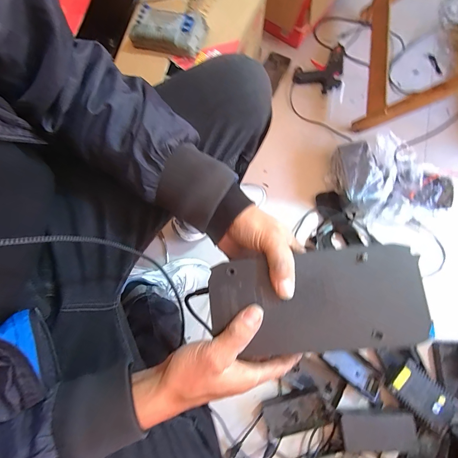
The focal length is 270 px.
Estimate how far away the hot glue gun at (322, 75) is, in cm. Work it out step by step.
Edge pixels: (293, 82), (345, 52)
Actual size ≈ 21.0 cm
Size in pixels = √((345 − 293)² + (82 − 52)²) = 60 px
Distance = focal length × actual size / size in pixels = 270 × 21.0 / 60 = 94.5 cm
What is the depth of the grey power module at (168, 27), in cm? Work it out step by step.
Edge pixels: (132, 25), (205, 38)
Actual size ≈ 16.4 cm
Size in pixels = √((205 − 132)² + (38 − 25)²) = 74 px
Distance = focal length × actual size / size in pixels = 270 × 16.4 / 74 = 59.8 cm
